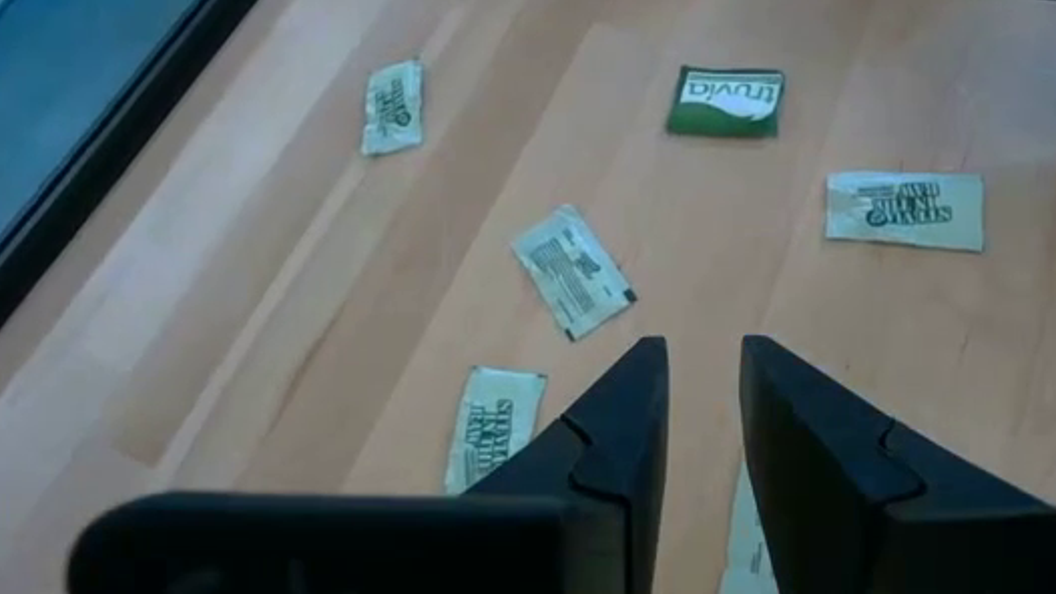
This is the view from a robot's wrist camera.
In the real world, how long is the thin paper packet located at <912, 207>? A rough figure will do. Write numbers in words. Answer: Sixty-two millimetres.
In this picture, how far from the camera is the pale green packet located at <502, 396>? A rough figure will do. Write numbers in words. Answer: Two hundred seventy-four millimetres.
